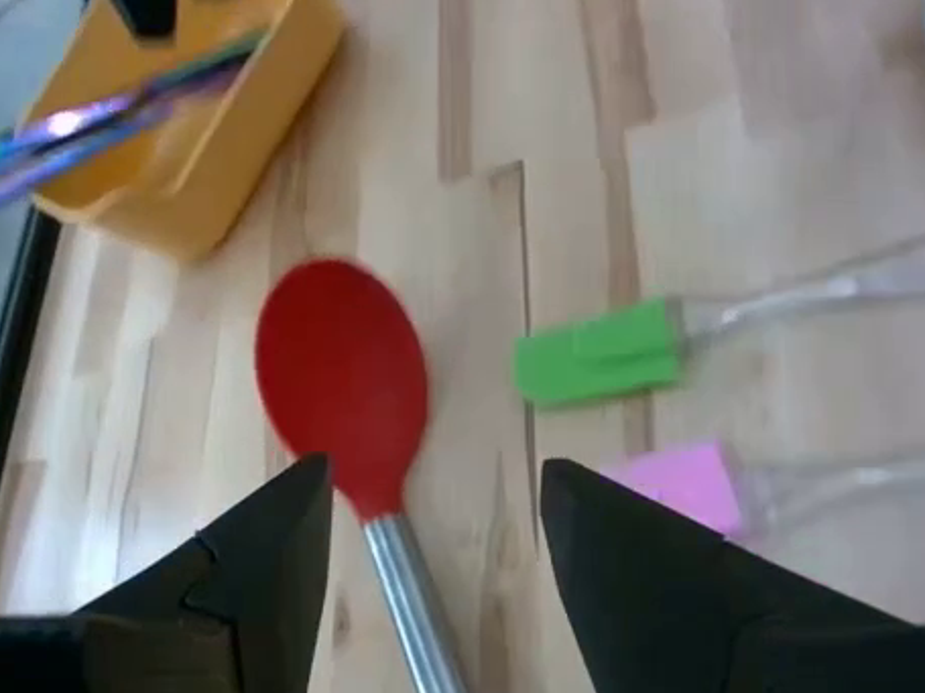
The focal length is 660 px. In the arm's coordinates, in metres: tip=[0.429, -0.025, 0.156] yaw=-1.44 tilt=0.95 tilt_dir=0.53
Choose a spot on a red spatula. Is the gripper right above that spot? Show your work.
Red spatula: pixel (338, 350)
Where the gripper would land: (616, 600)
Offset right in the image ≈ -0.088 m
Offset up in the image ≈ 0.101 m
Image right, in the arm's axes = (cos(yaw), sin(yaw)) = (cos(-1.44), sin(-1.44)) = (0.130, -0.991)
Image up, in the arm's axes = (-sin(yaw), cos(yaw)) = (0.991, 0.130)
Move = offset right × image right + offset up × image up = -0.088 × (0.130, -0.991) + 0.101 × (0.991, 0.130) = (0.089, 0.100) m
New position = tip + move = (0.429, -0.025) + (0.089, 0.100) = (0.518, 0.075) m
Distance to move = √(0.089² + 0.100²) = 0.134 m
Lined up (within 0.02 m)? 0.134 ≥ 0.02, so no
